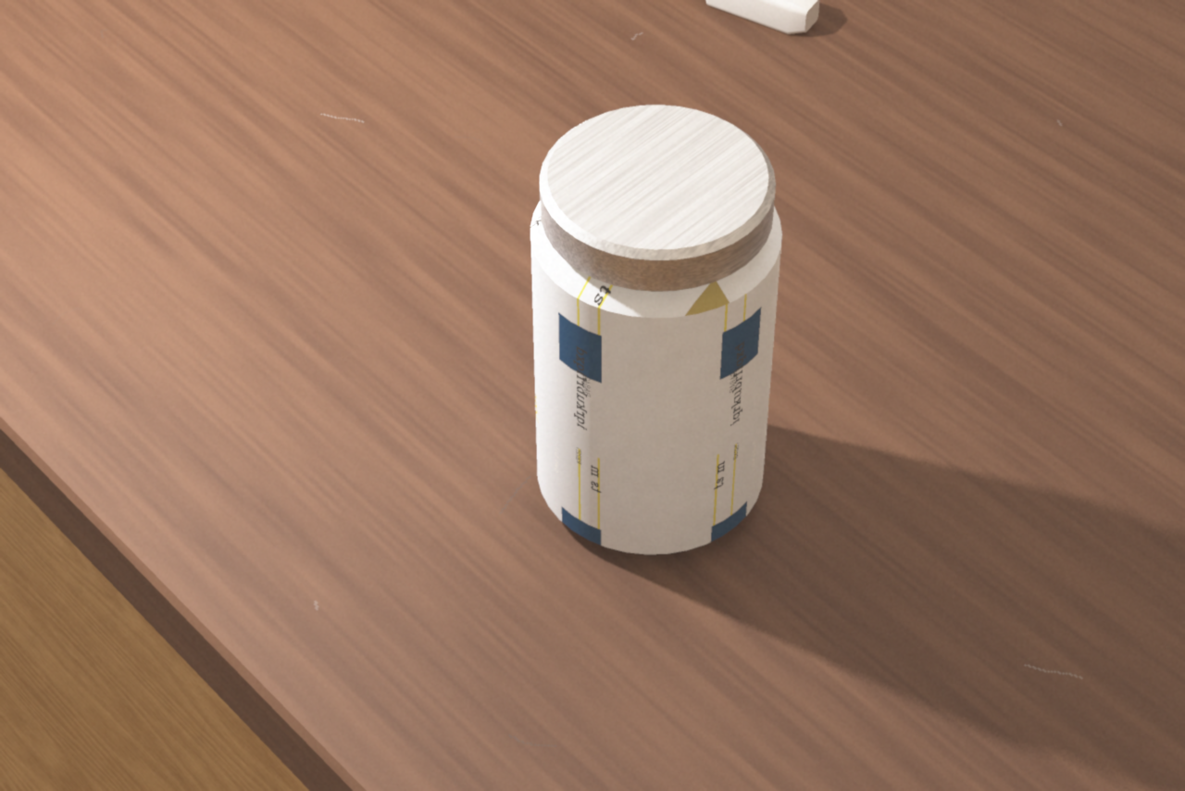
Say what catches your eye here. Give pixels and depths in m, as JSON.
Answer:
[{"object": "jar", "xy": [654, 326], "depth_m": 0.600}]

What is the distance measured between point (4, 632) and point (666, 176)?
1163mm

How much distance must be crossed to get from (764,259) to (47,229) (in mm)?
286

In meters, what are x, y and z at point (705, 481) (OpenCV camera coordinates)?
(0.032, 0.024, 0.649)

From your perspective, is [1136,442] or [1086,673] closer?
[1086,673]

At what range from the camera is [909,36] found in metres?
0.850

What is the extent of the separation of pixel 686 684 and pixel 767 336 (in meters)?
0.101

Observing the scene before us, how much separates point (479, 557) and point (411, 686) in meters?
0.051

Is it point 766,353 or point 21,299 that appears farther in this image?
point 21,299

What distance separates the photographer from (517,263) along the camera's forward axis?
76.4 centimetres

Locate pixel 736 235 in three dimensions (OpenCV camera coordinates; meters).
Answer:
(0.038, -0.042, 0.592)

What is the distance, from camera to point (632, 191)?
0.603 m

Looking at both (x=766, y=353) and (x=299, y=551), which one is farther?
(x=299, y=551)

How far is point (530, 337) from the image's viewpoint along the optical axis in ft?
2.425

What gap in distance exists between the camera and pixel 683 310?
0.598m

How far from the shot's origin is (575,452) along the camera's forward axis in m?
0.648

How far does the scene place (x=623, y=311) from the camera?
1.965ft

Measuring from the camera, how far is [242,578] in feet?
2.194
